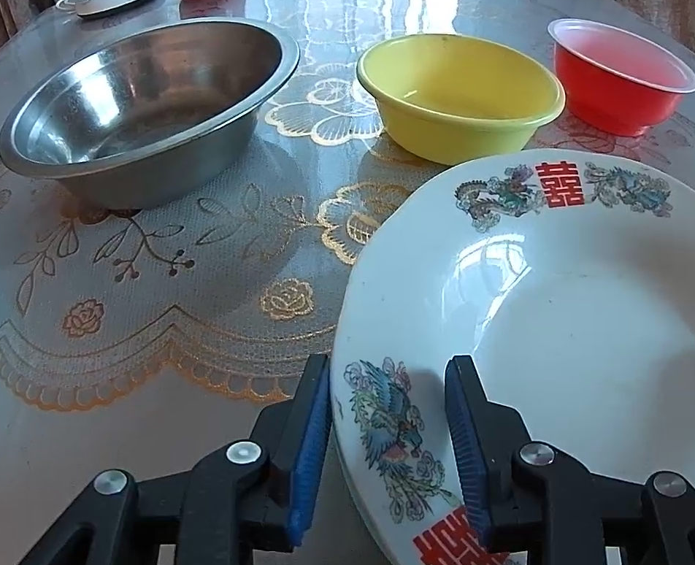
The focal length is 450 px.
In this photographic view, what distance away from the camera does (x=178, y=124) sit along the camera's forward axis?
256 millimetres

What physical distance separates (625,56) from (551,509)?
0.346 meters

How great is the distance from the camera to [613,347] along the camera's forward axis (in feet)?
0.461

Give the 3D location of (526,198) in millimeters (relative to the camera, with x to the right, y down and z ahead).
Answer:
(67, -31, 157)

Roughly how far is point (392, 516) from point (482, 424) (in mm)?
26

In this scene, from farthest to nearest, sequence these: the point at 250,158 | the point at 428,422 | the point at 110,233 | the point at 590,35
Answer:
the point at 590,35
the point at 250,158
the point at 110,233
the point at 428,422

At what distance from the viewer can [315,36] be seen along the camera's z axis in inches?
13.79

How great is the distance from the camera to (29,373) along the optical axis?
155 mm

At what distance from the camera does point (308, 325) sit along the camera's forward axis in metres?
0.171

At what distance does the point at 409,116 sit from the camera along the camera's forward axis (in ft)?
0.653

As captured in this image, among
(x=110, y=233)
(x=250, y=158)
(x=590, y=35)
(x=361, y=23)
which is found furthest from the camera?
(x=361, y=23)

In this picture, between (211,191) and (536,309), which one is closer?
(536,309)

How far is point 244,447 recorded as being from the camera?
0.079 m

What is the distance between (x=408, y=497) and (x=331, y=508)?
2.03 inches

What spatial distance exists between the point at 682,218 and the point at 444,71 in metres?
0.172

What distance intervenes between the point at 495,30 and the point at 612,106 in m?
0.195

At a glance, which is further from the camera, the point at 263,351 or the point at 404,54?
the point at 404,54

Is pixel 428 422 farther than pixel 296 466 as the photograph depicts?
Yes

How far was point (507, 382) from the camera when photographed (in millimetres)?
136

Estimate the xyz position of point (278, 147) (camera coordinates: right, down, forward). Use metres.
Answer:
(-0.040, -0.076, 0.245)

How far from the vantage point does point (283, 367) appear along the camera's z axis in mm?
160

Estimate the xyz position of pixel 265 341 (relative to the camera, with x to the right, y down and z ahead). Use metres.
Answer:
(-0.031, 0.022, 0.167)

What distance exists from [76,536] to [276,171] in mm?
203
